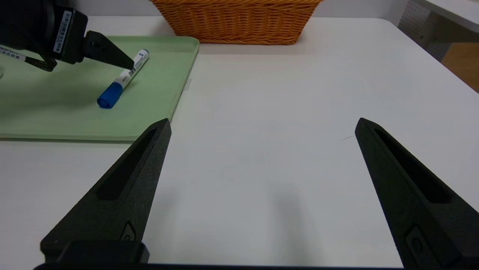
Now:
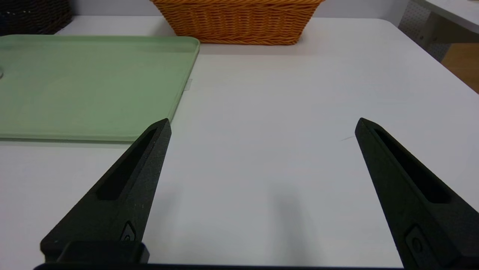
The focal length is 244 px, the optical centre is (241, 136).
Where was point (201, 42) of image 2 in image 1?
[200, 42]
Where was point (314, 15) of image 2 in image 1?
[313, 15]
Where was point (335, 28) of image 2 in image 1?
[335, 27]
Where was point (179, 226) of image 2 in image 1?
[178, 225]
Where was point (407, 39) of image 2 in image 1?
[407, 38]
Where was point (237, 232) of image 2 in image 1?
[236, 231]
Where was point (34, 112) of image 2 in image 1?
[33, 112]
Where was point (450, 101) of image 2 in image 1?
[450, 100]
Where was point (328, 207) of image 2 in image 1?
[328, 206]
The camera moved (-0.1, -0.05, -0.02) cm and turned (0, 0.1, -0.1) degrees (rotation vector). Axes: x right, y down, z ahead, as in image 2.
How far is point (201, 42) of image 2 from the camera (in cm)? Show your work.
Same point in image 1: (200, 42)
Lens distortion: small
With the camera's turn undone = (200, 42) rotated by (0, -0.1, 0.1) degrees = (200, 42)
Shift in x = 200 − 201 = -1 px, too small to triangulate
Depth ≈ 44.8 cm
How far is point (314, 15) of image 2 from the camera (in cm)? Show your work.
Same point in image 1: (313, 15)
Lens distortion: small
With the camera's turn undone = (313, 15) rotated by (0, -0.1, 0.1) degrees = (313, 15)
Shift in x = 313 − 314 = -1 px, too small to triangulate
Depth ≈ 55.4 cm
